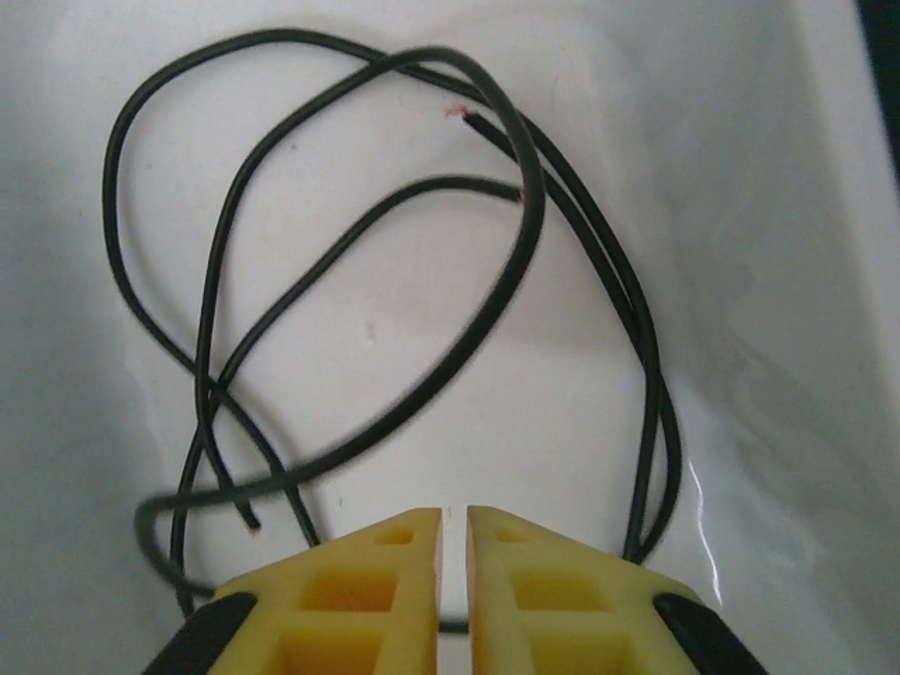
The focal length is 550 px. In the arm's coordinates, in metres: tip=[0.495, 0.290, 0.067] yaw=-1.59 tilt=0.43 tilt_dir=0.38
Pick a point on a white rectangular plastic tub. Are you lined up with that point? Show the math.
White rectangular plastic tub: at (717, 123)
Where the gripper would land: (483, 464)
Offset right in the image ~ 0.041 m
Offset up in the image ~ 0.067 m
Image right, in the arm's axes = (cos(yaw), sin(yaw)) = (cos(-1.59), sin(-1.59)) = (-0.019, -1.000)
Image up, in the arm's axes = (-sin(yaw), cos(yaw)) = (1.000, -0.019)
Move = offset right * image right + offset up * image up = 0.041 * (-0.019, -1.000) + 0.067 * (1.000, -0.019) = (0.066, -0.042) m
New position = tip + move = (0.495, 0.290) + (0.066, -0.042) = (0.561, 0.248) m
Length of the move = sqrt(0.066**2 + (-0.042)**2) = 0.078 m
Lined up (within 0.02 m)? 0.078 >= 0.02, so no
